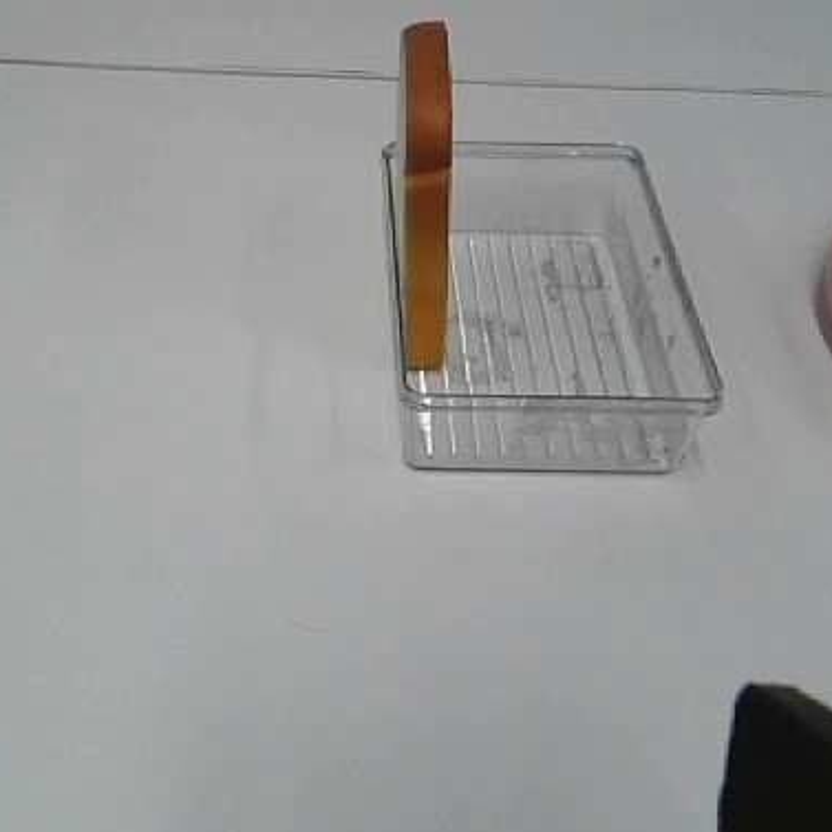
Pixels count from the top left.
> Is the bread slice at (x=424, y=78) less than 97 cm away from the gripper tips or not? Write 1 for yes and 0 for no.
1
